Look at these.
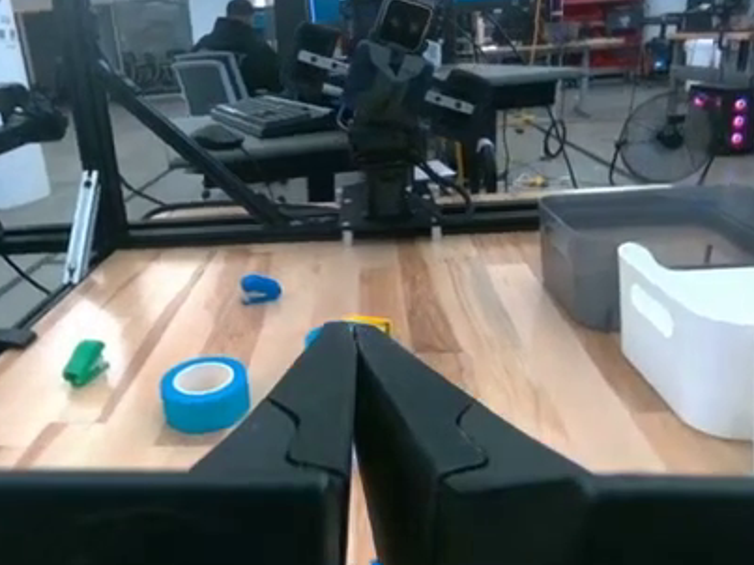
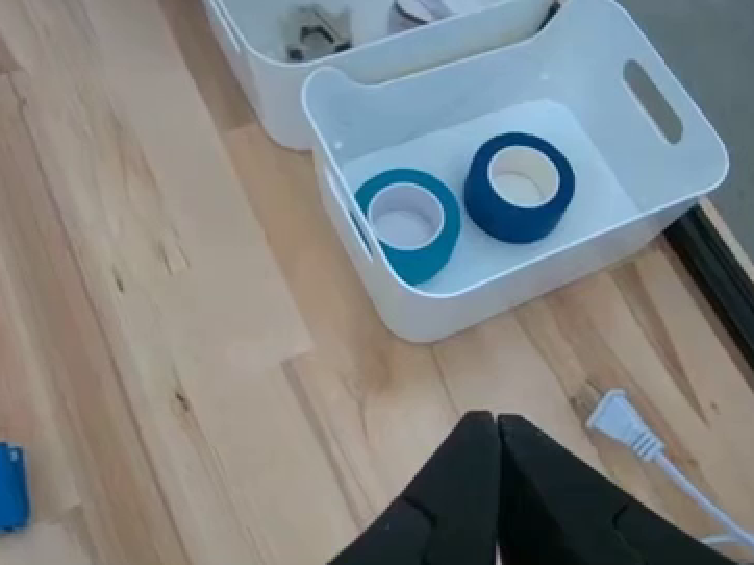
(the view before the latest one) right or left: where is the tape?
Left.
